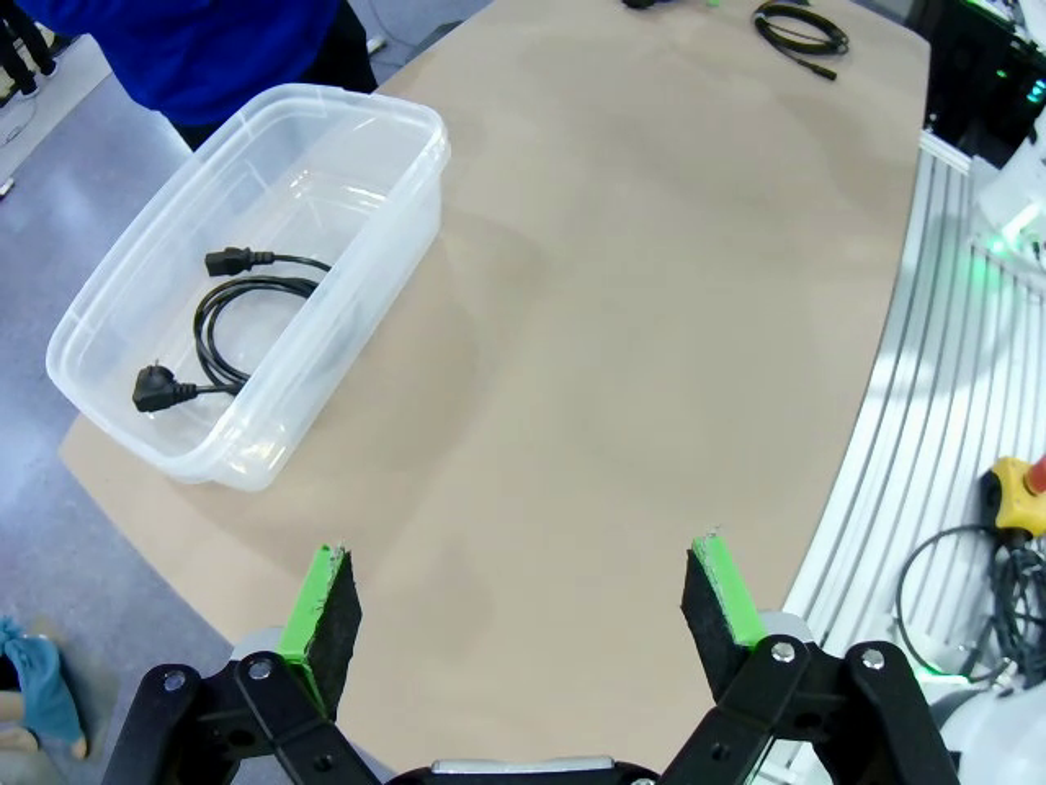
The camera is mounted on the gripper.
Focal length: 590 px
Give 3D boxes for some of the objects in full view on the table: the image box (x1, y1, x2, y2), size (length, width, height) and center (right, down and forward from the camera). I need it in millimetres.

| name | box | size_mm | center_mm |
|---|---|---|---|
| clear plastic bin | [46, 85, 449, 491] | [325, 219, 115] | [-211, -93, 433] |

